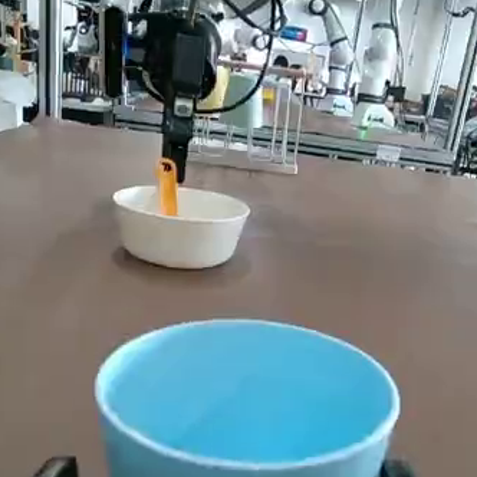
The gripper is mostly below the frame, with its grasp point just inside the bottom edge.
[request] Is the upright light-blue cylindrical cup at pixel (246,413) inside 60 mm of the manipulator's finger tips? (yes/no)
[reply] yes
